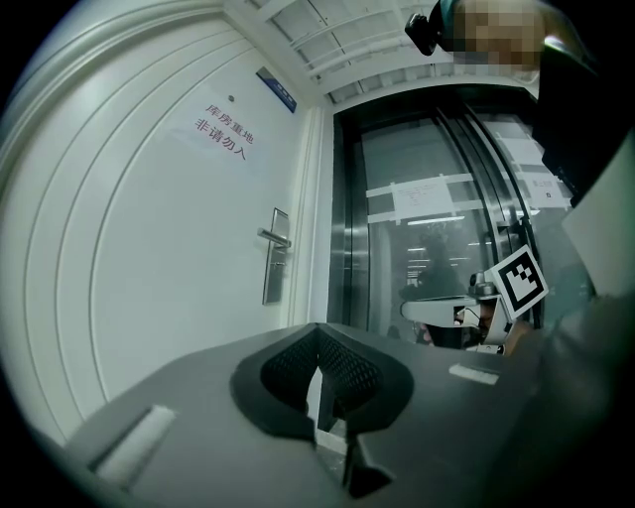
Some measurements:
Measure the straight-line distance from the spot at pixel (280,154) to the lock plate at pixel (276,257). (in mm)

approximately 421 millimetres

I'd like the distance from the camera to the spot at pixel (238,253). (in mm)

approximately 380 millimetres

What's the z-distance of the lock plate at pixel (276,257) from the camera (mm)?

approximately 485 millimetres

